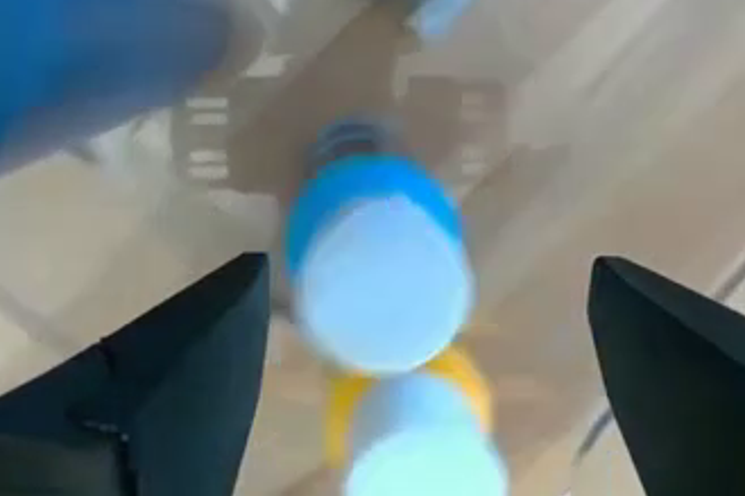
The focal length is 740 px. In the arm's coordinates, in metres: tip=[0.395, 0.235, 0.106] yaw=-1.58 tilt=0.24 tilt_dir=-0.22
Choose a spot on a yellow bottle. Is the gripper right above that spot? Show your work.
Yellow bottle: pixel (420, 458)
Spot straight below the gripper: (424, 279)
Offset right in the image ~ 0.000 m
Offset up in the image ~ -0.031 m
Image right, in the arm's axes = (cos(yaw), sin(yaw)) = (cos(-1.58), sin(-1.58)) = (-0.009, -1.000)
Image up, in the arm's axes = (-sin(yaw), cos(yaw)) = (1.000, -0.009)
Move = offset right * image right + offset up * image up = 0.000 * (-0.009, -1.000) + (-0.031) * (1.000, -0.009) = (-0.031, 0.000) m
New position = tip + move = (0.395, 0.235) + (-0.031, 0.000) = (0.364, 0.235) m
Distance to move = sqrt((-0.031)**2 + 0.000**2) = 0.031 m
Lined up (within 0.02 m)? 0.031 >= 0.02, so no
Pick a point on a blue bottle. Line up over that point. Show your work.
Blue bottle: pixel (377, 270)
Spot straight below the gripper: (424, 279)
Offset right in the image ~ -0.007 m
Offset up in the image ~ 0.002 m
Image right, in the arm's axes = (cos(yaw), sin(yaw)) = (cos(-1.58), sin(-1.58)) = (-0.009, -1.000)
Image up, in the arm's axes = (-sin(yaw), cos(yaw)) = (1.000, -0.009)
Move = offset right * image right + offset up * image up = -0.007 * (-0.009, -1.000) + 0.002 * (1.000, -0.009) = (0.002, 0.007) m
New position = tip + move = (0.395, 0.235) + (0.002, 0.007) = (0.397, 0.242) m
Distance to move = sqrt(0.002**2 + 0.007**2) = 0.007 m
Lined up before moving (within 0.02 m)? 0.007 < 0.02, so yes
